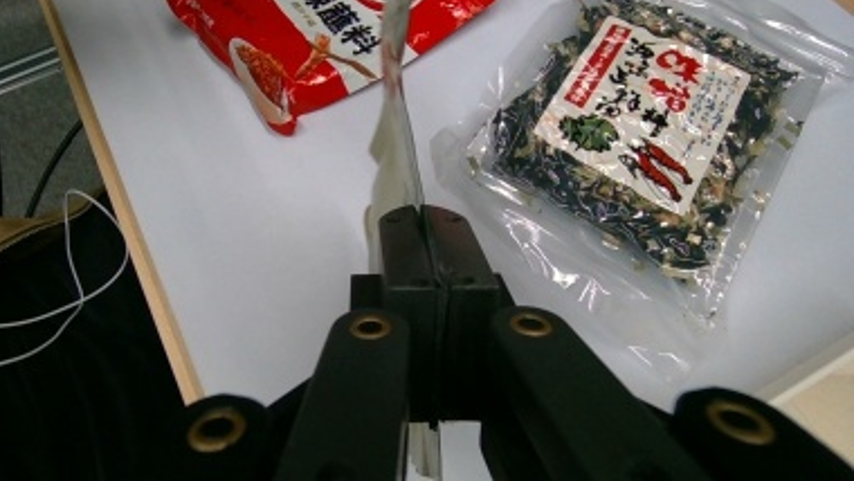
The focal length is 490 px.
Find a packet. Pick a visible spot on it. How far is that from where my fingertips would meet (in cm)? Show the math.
Where the fingertips would meet: pixel (415, 249), depth ≈ 11.2 cm
Packet: pixel (628, 138), depth ≈ 29.8 cm
Forward = object depth − fingertip depth = 29.8 − 11.2 = 18.6 cm
Right of the fingertips ≈ 14.5 cm
Down from the fingertips ≈ -5.4 cm
Straight-line distance = √(forward² + right² + down²) = √(18.6² + 14.5² + (-5.4)²) = 24.2 cm
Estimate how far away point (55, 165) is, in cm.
110.2
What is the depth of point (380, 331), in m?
0.07
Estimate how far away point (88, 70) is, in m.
0.35
